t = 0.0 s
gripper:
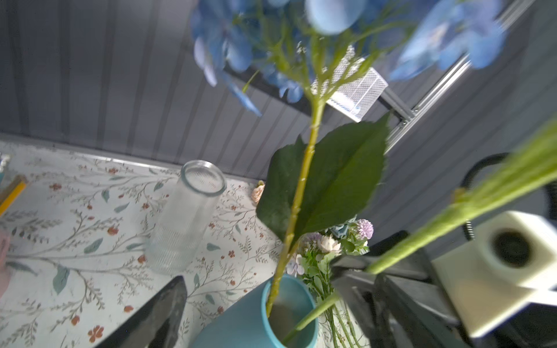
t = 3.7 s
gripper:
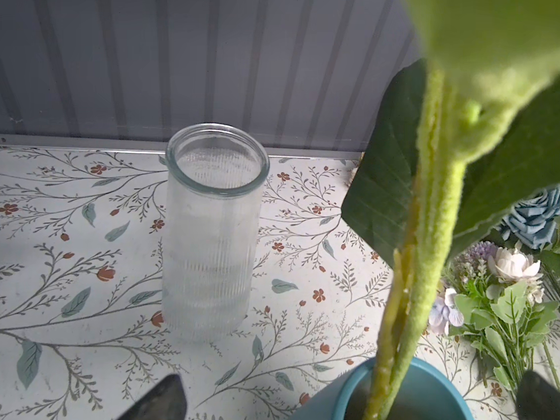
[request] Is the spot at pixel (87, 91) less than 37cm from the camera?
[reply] No
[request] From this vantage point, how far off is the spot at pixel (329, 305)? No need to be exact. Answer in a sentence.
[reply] The camera sees the spot at pixel (329, 305) at a depth of 41cm.
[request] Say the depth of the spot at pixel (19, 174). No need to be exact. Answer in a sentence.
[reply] The spot at pixel (19, 174) is at a depth of 46cm.
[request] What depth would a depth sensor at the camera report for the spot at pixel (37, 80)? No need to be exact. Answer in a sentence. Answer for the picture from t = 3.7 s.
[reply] The distance between the lens and the spot at pixel (37, 80) is 47cm.
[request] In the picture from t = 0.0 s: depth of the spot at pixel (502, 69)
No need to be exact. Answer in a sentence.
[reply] The camera sees the spot at pixel (502, 69) at a depth of 62cm.
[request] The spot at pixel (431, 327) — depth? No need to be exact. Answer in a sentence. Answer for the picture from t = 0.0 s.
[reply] The camera's distance to the spot at pixel (431, 327) comes out to 6cm.
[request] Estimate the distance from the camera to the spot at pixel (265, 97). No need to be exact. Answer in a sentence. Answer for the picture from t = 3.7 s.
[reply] From the lens, the spot at pixel (265, 97) is about 53cm away.
